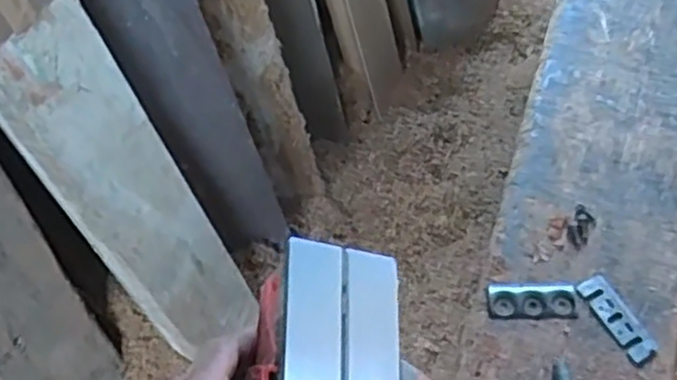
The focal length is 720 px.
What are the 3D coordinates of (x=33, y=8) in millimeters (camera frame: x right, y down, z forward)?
(-287, -171, 683)

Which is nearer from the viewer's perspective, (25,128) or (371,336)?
(371,336)

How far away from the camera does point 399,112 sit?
1324 millimetres

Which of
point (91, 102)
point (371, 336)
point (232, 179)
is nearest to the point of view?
point (371, 336)

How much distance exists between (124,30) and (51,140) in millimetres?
160

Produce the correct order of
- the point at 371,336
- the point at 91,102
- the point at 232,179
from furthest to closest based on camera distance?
the point at 232,179, the point at 91,102, the point at 371,336

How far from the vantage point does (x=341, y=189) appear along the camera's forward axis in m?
1.23

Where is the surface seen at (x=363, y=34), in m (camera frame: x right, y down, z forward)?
(0.045, -0.276, 1.288)

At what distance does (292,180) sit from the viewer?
3.758ft

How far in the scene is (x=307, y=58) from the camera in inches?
46.28

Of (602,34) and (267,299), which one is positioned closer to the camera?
(267,299)

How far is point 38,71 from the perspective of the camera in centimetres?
69.5

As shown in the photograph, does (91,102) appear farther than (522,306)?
Yes

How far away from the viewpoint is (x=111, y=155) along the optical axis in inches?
30.72

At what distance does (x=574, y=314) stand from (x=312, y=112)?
66.6 cm

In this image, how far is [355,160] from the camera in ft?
4.14

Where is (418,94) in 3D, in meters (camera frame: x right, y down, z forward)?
(0.150, -0.180, 1.363)

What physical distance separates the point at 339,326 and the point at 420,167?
83.3 centimetres

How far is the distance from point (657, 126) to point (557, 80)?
0.11 m

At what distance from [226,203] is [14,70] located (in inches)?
15.08

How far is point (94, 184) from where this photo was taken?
769 millimetres

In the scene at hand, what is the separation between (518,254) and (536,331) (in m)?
0.08

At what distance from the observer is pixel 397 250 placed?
3.964 ft
